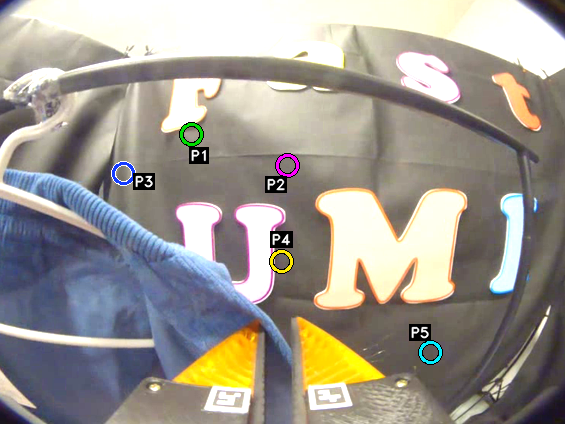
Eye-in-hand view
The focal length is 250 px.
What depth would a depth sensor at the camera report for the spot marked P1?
It's 25.4 in away.
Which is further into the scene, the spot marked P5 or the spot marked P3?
The spot marked P3.
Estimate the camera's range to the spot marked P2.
22.0 in.
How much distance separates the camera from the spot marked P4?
That's 21.2 in.
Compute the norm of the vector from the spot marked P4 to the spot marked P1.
Roughly 18.8 in.
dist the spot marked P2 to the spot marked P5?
I get 26.5 in.
